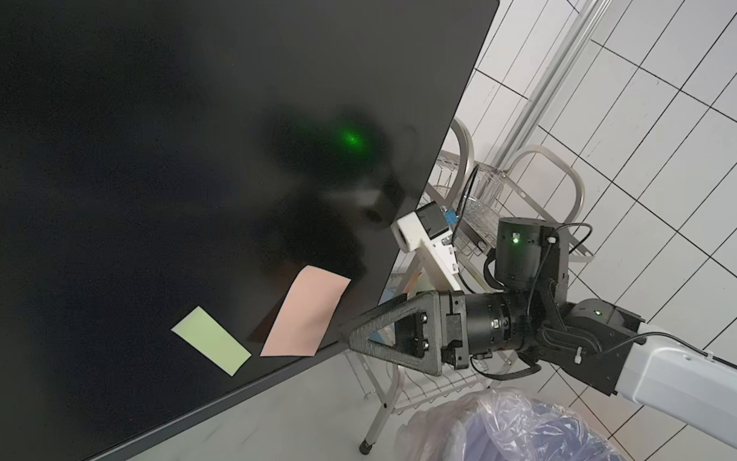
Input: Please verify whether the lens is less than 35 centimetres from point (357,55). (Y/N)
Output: Y.
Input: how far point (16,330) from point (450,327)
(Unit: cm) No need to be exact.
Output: Roughly 25 centimetres.
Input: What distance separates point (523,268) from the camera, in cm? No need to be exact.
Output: Roughly 33 centimetres.
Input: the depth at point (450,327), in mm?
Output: Roughly 314 millimetres.
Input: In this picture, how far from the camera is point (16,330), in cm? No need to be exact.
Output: Roughly 20 centimetres.
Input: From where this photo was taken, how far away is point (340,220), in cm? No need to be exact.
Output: Roughly 33 centimetres.
